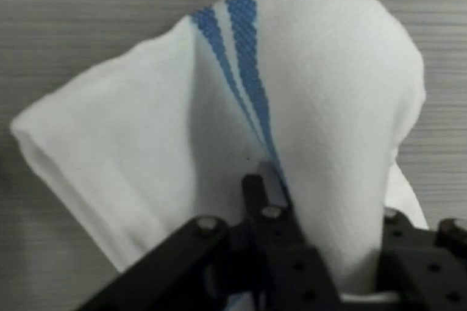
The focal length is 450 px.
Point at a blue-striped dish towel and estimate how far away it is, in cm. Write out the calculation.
Pixel: (278, 80)
Endpoints: (17, 138), (403, 138)
Span in the image = 403 - 17 = 386 px
Physical span ~ 12.4 cm
Distance from the camera = focal length * physical span / span in the image = 450 * 12.4 / 386 = 14.5 cm
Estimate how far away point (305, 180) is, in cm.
12.5
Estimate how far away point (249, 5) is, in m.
0.140
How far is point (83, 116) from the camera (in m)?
0.149
